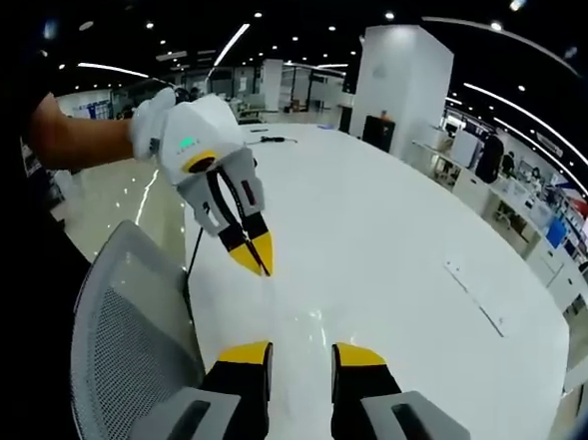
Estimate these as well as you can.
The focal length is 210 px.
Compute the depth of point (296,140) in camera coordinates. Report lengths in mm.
Depth: 1231 millimeters.
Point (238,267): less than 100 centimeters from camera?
Yep.
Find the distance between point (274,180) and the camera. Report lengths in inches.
28.4 inches, roughly.
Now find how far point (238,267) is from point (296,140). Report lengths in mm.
Roughly 1031 millimeters in a straight line.
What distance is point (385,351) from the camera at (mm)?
The camera is 268 millimeters from point (385,351).
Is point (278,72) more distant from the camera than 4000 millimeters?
Yep.
